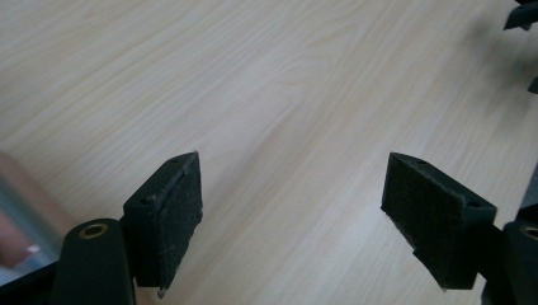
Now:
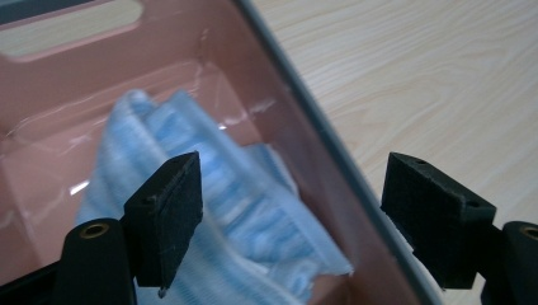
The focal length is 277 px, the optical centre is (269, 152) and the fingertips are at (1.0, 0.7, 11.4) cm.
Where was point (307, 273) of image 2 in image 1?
out of view
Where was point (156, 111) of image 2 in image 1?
out of view
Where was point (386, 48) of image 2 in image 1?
[221, 62]
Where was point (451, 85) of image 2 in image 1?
[303, 82]
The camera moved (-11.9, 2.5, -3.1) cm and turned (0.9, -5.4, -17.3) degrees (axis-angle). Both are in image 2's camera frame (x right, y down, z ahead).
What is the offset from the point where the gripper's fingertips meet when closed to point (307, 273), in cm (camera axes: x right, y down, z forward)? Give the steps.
Same point in image 1: out of view, so can't triangulate
Depth by eye ≈ 18.8 cm
Right of the camera = (x - centre x) × depth / focal length = (307 - 269) × 18.8 / 277 = 2.6 cm
Down from the camera = (y - centre y) × depth / focal length = (273 - 152) × 18.8 / 277 = 8.2 cm
From the fingertips = (right, down, depth) - fingertips = (2.6, 8.2, 18.8) - (1.0, 0.7, 11.4) = (1.6, 7.5, 7.4) cm
Between the fingers? no
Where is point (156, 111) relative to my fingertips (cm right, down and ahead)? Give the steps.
Same point in image 1: out of view, so can't triangulate
Depth by eye ≈ 20.2 cm
Right of the camera = (x - centre x) × depth / focal length = (156 - 269) × 20.2 / 277 = -8.2 cm
Down from the camera = (y - centre y) × depth / focal length = (111 - 152) × 20.2 / 277 = -3.0 cm
From the fingertips = (right, down, depth) - fingertips = (-8.2, -3.0, 20.2) - (1.0, 0.7, 11.4) = (-9.2, -3.7, 8.8) cm
Between the fingers? no
